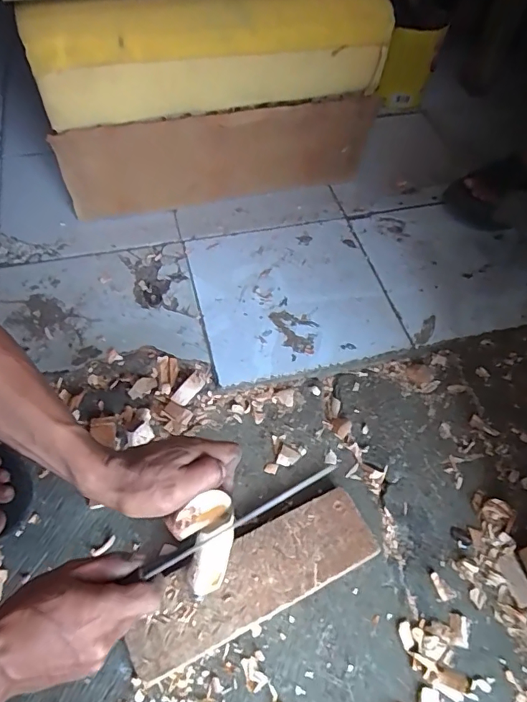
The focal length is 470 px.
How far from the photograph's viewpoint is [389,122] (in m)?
1.009

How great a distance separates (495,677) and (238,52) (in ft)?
2.611

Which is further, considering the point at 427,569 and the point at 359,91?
the point at 359,91

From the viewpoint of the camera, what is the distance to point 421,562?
0.541 meters

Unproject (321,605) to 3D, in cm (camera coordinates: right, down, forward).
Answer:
(6.3, 27.5, 51.2)

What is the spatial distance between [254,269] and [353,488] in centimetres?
37.2

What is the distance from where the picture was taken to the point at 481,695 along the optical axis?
18.50 inches

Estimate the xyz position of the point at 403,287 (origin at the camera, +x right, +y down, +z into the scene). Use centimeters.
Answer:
(22.6, -10.2, 76.2)

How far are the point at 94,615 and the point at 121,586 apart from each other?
0.089 ft

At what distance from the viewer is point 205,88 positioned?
26.26 inches

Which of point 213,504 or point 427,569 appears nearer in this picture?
point 213,504

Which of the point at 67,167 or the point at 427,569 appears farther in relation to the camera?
the point at 67,167

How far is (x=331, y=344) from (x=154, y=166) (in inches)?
15.68

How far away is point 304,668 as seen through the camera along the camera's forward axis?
1.567ft

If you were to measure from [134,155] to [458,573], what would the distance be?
71.8 centimetres

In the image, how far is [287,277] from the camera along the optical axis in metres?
0.763

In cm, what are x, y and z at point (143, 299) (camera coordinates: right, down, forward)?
(-18.3, -7.8, 72.2)

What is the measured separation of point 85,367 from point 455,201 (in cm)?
68.0

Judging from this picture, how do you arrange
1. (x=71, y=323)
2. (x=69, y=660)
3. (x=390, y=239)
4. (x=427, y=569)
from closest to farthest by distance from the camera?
(x=69, y=660), (x=427, y=569), (x=71, y=323), (x=390, y=239)

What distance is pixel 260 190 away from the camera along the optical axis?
842 millimetres

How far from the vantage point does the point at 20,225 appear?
793 millimetres

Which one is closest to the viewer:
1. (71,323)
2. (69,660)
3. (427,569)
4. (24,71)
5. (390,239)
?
(69,660)

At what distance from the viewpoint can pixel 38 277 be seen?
731 mm
